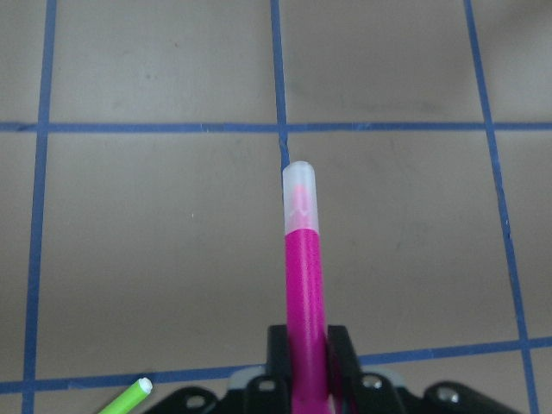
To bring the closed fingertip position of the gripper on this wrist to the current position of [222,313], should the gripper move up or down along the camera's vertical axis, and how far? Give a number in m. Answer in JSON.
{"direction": "down", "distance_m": 0.045}

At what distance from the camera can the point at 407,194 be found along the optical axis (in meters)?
0.43

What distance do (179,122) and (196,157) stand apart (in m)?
0.04

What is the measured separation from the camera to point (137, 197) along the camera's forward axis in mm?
397

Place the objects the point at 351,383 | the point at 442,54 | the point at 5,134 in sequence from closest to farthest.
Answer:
the point at 351,383, the point at 5,134, the point at 442,54

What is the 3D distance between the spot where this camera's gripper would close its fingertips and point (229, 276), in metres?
0.24

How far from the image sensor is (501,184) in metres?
0.45

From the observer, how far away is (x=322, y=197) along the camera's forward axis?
0.42 metres

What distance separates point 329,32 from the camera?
459mm

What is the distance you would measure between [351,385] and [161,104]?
37.2cm

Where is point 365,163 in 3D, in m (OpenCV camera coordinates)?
(0.094, -0.047, 0.433)

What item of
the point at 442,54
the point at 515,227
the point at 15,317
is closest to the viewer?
the point at 15,317

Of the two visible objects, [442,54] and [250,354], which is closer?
[250,354]

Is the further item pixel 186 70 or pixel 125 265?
pixel 186 70

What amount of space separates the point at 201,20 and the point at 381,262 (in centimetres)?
32.8

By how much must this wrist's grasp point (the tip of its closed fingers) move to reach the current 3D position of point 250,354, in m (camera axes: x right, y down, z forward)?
(-0.038, 0.083, 0.221)

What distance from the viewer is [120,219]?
39.1 cm

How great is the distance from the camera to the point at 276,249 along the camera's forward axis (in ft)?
1.32

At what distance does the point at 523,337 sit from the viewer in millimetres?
416

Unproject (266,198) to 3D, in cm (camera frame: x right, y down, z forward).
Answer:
(-1.2, -0.8, 41.3)

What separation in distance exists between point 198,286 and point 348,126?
0.23m

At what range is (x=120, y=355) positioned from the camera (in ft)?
1.20

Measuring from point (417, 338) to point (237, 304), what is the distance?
7.25 inches

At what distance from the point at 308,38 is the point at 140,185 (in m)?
0.25

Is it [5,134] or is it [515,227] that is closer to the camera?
[5,134]

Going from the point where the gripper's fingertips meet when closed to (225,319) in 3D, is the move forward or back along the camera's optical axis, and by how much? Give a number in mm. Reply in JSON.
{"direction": "forward", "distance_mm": 224}

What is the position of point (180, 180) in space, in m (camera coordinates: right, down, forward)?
(-0.098, -0.027, 0.406)
